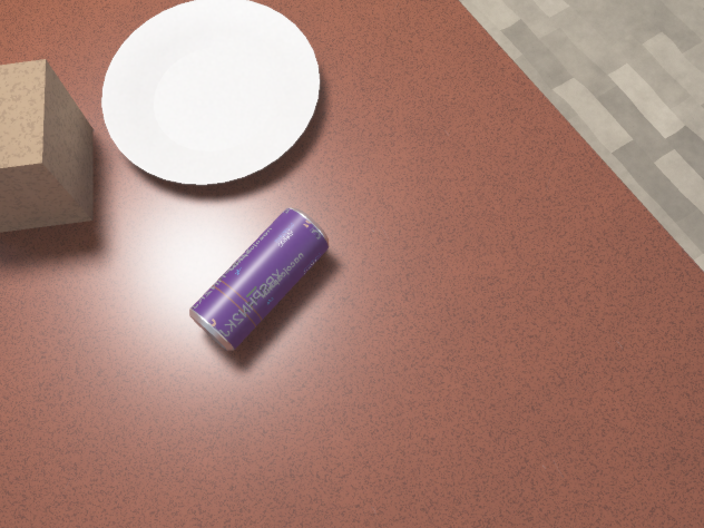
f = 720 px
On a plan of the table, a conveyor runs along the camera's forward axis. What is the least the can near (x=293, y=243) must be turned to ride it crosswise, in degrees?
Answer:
49
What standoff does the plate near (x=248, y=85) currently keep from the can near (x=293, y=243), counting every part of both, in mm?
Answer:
53
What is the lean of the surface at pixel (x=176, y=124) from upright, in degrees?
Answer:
90
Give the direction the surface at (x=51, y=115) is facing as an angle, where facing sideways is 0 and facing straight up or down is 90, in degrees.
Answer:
0
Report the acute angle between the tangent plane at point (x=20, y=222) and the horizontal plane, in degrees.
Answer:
90
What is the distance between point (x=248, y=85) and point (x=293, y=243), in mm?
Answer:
211
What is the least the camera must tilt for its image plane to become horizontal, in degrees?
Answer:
21
